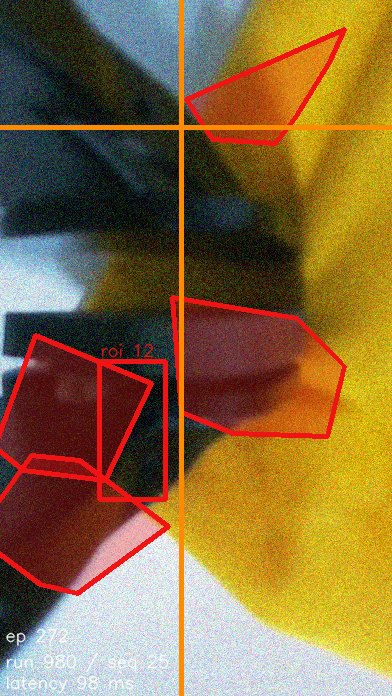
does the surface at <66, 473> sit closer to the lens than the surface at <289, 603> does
Yes
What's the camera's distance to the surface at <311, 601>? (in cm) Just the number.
13
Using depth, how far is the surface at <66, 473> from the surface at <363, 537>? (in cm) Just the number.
7
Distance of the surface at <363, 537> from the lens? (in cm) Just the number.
13
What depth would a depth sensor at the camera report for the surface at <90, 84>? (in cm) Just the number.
7
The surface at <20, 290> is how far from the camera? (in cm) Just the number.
13
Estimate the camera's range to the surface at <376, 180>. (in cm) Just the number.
11
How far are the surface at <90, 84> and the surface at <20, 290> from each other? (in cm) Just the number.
6
